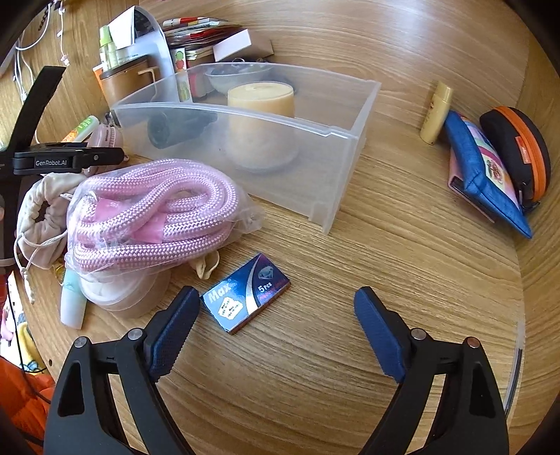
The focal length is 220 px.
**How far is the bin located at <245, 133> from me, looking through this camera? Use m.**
Depth: 0.119 m.

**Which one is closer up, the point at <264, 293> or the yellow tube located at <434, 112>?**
The closer one is the point at <264, 293>.

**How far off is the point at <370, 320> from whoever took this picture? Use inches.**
3.5 in.

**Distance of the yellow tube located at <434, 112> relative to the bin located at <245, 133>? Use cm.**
I get 28.0 cm.

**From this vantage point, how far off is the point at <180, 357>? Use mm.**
About 100 mm from the camera.

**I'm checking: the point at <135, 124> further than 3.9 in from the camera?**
yep

